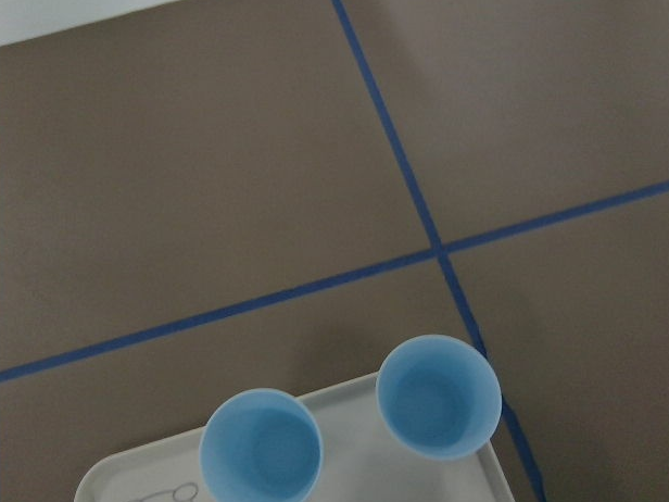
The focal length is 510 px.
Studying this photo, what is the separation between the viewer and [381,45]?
535mm

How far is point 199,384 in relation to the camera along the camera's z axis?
408 millimetres

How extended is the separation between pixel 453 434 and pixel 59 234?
15.34 inches

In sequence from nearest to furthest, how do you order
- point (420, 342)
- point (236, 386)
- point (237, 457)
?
point (420, 342) → point (237, 457) → point (236, 386)

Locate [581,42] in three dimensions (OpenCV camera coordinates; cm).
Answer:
(25.4, -21.4, 51.6)

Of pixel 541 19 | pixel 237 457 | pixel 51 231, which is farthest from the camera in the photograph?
pixel 541 19

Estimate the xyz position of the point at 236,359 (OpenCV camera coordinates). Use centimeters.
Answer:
(-8.0, 8.8, 41.3)

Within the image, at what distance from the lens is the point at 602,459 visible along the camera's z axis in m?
0.36

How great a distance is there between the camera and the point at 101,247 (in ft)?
1.52

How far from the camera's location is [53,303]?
1.466 ft

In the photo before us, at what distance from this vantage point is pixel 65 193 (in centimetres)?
49.1

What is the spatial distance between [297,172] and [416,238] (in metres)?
0.13

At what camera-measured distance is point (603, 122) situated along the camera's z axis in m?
0.48

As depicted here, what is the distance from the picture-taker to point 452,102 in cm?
49.8

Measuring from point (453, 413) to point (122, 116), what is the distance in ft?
1.41

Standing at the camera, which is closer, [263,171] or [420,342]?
[420,342]

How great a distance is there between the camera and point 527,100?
492 mm

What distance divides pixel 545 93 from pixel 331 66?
21.6cm

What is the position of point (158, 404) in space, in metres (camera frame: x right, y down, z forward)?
(-0.141, 0.123, 0.405)

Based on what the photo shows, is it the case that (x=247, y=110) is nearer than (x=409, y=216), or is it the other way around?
(x=409, y=216)

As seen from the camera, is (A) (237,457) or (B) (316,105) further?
(B) (316,105)

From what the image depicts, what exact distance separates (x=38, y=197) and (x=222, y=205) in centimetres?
18.4

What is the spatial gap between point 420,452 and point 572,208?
10.54 inches
